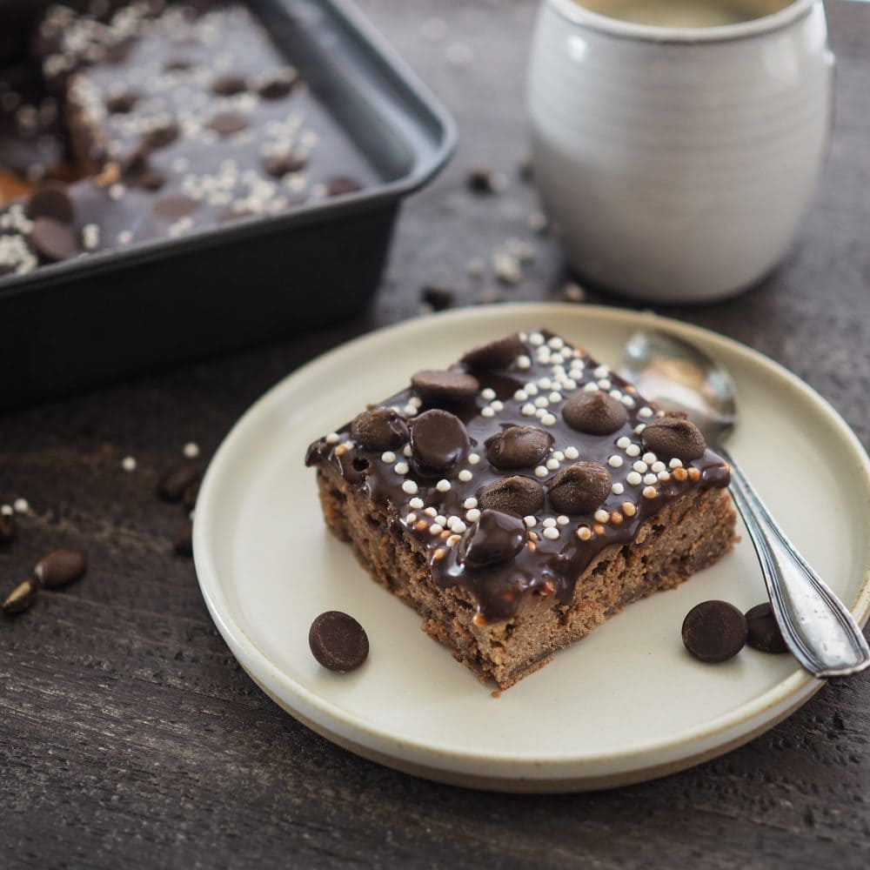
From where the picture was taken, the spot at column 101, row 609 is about 330 mm away.
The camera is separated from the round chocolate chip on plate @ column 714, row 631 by 303 mm.
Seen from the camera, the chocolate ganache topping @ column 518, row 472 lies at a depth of 312 mm.
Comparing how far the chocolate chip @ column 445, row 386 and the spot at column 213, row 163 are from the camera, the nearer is the chocolate chip @ column 445, row 386.
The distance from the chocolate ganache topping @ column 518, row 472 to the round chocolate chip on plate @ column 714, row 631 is 49 mm.
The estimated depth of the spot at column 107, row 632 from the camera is 325 mm.
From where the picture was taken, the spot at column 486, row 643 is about 297 mm away.
